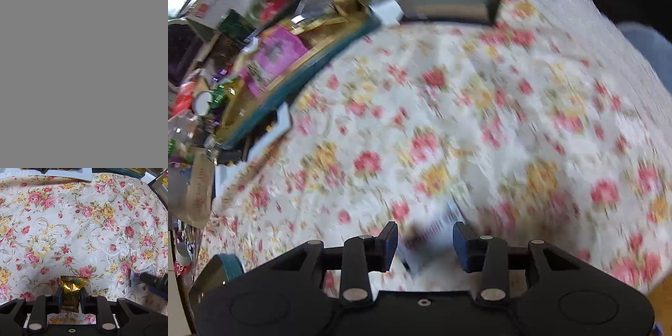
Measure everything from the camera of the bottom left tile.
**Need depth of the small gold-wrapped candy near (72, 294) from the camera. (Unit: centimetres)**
Depth: 13.6 centimetres.

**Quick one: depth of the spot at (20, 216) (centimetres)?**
I'd say 19.6 centimetres.

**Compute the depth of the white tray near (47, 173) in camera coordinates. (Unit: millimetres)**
Somewhere near 204 millimetres.

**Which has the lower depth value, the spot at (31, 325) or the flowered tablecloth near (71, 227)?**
The spot at (31, 325), by the look of it.

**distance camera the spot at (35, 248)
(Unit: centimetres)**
Maybe 19.7 centimetres.

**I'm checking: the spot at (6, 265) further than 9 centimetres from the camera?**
yep

